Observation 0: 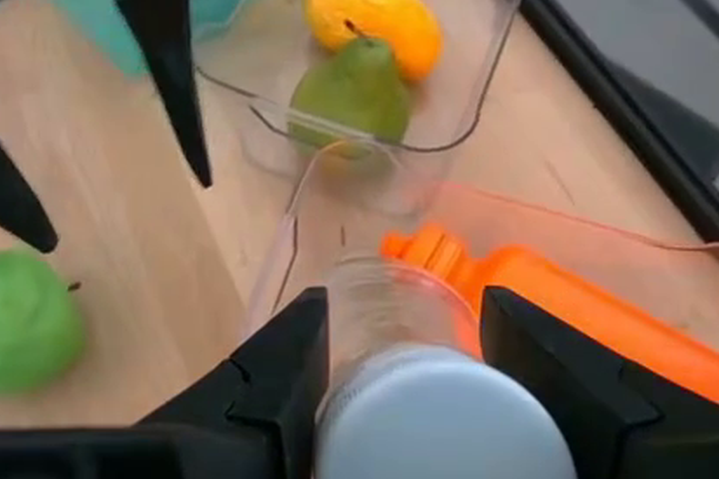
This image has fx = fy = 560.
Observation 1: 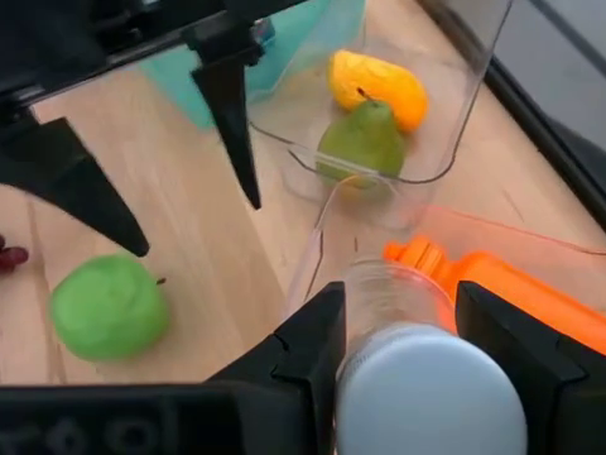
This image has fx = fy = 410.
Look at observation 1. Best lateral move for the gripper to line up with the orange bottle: right.
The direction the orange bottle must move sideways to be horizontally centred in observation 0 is left.
